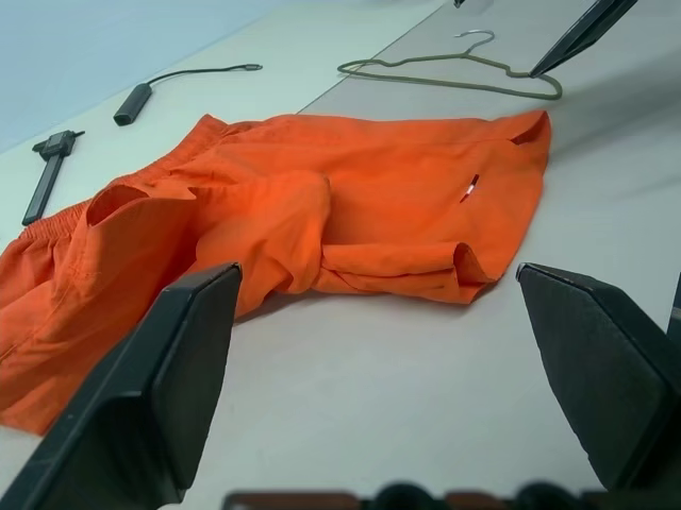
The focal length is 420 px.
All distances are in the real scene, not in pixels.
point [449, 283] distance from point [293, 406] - 0.106 m
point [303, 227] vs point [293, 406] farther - point [303, 227]
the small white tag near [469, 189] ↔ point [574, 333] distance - 0.229 m
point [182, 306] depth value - 0.072 m
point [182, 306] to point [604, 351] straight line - 0.073 m
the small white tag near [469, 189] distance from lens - 0.296 m
